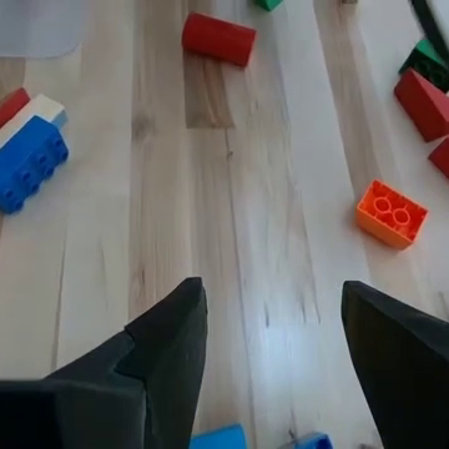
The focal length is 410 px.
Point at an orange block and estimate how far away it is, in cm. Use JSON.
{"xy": [391, 216], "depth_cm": 30.1}
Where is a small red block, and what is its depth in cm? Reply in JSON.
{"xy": [216, 38], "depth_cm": 34.8}
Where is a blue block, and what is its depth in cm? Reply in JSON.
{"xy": [23, 164], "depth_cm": 27.2}
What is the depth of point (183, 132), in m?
0.33
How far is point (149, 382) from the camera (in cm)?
6.2
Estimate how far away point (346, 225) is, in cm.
31.7
